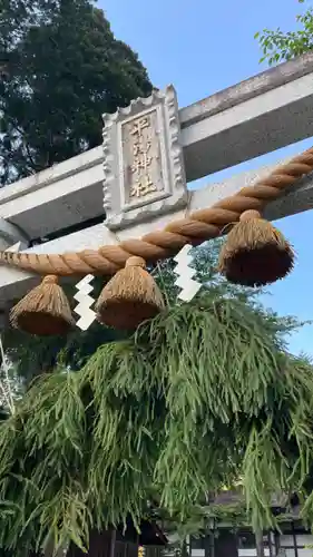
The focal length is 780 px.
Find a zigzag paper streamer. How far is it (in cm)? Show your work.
Position in the image: (186, 275)
Opposite edges: (183, 247), (188, 301)
Apparent size = √((188 − 183)² + (301 − 247)²) = 54 px
True size ≈ 26.7 cm
Distance from the camera = focal length × true size ÷ apparent size = 780 × 26.7 ÷ 54 = 385.7 cm
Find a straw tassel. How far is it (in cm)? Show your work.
Position in the image: (255, 252)
Opposite edges: (228, 233), (285, 275)
Apparent size = √((285 − 228)² + (275 − 233)²) = 71 px
True size ≈ 34.1 cm
Distance from the camera = focal length × true size ÷ apparent size = 780 × 34.1 ÷ 71 = 374.6 cm
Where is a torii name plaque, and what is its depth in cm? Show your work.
Position in the image: (143, 160)
Opposite edges: (133, 224), (155, 90)
Apparent size = √((155 − 133)² + (224 − 90)²) = 136 px
True size ≈ 79.8 cm
Distance from the camera = focal length × true size ÷ apparent size = 780 × 79.8 ÷ 136 = 457.7 cm
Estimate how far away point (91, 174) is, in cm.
487.2
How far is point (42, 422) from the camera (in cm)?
374.5
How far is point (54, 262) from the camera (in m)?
4.297
